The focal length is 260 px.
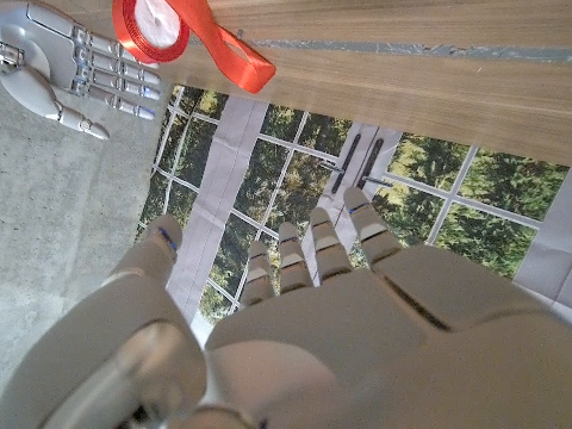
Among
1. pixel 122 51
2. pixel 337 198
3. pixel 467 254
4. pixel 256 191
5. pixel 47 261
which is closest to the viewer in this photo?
pixel 122 51

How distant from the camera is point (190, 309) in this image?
0.763m

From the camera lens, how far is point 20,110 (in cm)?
62.5

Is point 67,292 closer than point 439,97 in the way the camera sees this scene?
No

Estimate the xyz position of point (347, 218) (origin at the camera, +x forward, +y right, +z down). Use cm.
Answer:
(56.4, 12.1, 0.9)

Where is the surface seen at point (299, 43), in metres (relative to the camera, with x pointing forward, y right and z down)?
(0.357, 0.015, -0.205)

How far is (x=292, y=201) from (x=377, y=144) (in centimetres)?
20.6

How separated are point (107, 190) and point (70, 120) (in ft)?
2.035

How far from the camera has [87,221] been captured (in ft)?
2.793

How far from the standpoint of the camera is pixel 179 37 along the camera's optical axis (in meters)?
0.335

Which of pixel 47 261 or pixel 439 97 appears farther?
pixel 47 261

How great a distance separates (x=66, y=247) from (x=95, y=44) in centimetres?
75.8

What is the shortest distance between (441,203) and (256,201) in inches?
15.34

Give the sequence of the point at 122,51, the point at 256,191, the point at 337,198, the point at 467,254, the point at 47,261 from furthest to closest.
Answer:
1. the point at 47,261
2. the point at 256,191
3. the point at 337,198
4. the point at 467,254
5. the point at 122,51

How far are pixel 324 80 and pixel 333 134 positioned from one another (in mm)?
176

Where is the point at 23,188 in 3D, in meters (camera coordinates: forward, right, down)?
(0.677, -0.756, -0.068)

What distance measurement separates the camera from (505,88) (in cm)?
30.9

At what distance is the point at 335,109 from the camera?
55.5 cm

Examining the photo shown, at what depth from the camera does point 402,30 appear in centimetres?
27.2

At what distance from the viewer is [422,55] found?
300 mm

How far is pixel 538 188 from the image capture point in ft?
1.484

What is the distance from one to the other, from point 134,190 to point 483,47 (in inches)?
40.51

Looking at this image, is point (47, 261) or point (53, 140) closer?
point (53, 140)
